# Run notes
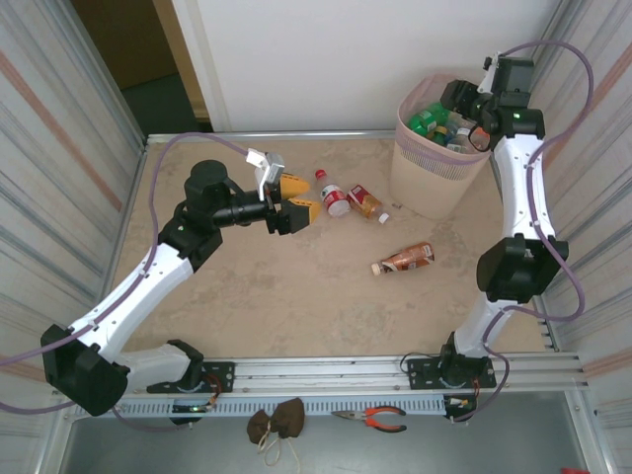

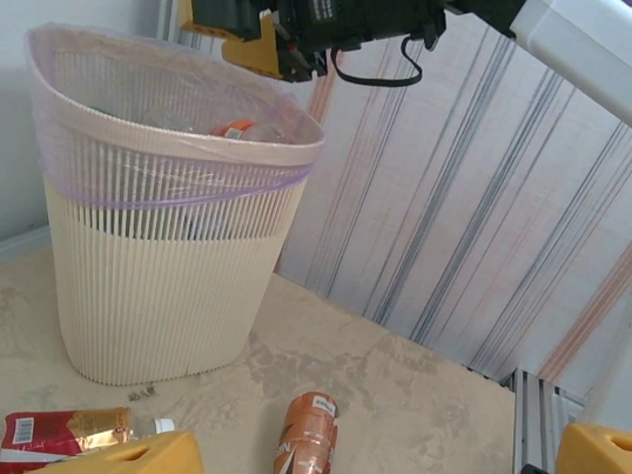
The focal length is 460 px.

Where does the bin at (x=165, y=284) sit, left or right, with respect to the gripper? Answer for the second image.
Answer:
Left.
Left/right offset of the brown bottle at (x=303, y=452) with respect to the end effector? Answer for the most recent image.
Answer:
2.7 inches to the left.
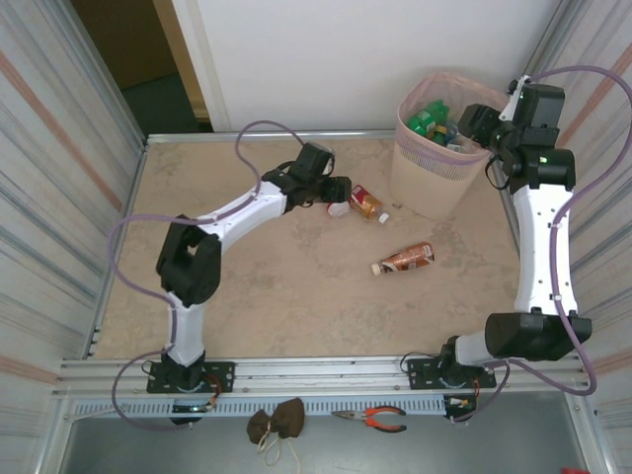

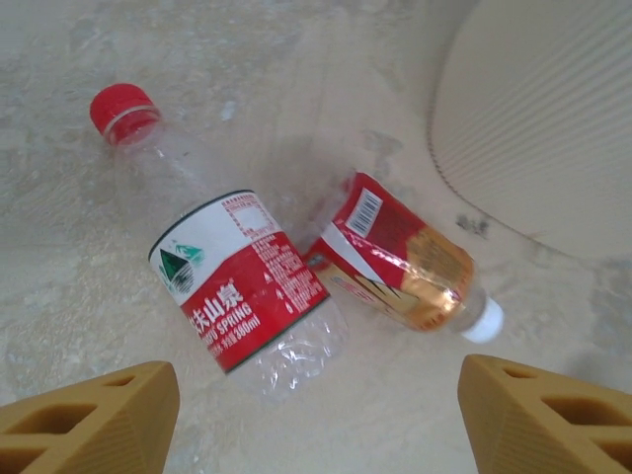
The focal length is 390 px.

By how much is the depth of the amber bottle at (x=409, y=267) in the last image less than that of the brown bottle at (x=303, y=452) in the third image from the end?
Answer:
9.5 inches.
